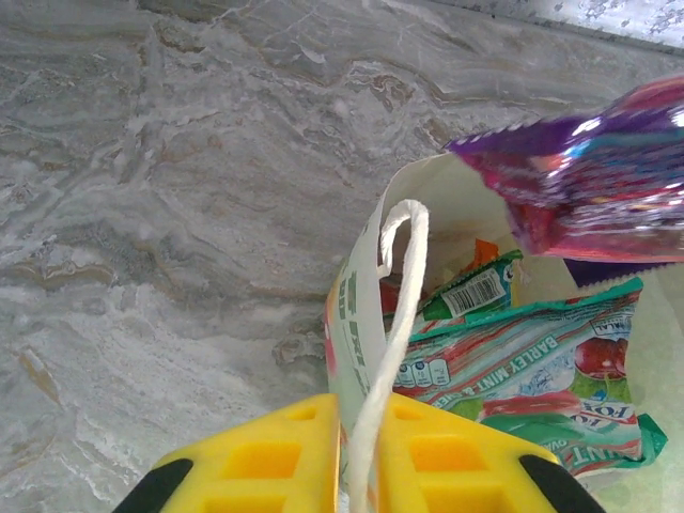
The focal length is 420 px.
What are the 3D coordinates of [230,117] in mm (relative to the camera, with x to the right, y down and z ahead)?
(-118, -142, 423)

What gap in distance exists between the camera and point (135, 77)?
407 millimetres

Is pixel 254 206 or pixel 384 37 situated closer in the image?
pixel 254 206

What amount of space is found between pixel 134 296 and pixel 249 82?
0.803 feet

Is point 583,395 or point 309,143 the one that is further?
point 309,143

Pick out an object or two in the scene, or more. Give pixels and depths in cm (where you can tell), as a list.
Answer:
- teal-green packet (534,374): 18.2 cm
- white cord handle (407,297)

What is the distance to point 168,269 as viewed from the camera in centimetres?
36.9

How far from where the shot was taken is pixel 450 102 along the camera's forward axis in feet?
1.643

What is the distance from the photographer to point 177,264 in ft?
1.223

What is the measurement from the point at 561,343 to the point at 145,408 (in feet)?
1.025

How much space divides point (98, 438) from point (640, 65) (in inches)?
31.86

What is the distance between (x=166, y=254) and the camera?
0.372m

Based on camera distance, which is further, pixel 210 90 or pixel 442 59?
pixel 442 59

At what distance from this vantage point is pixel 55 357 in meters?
0.330

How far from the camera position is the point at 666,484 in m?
0.220

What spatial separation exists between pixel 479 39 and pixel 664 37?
0.326 meters

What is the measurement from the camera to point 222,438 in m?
0.070

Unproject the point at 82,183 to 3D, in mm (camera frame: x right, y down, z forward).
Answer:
(-235, -66, 369)
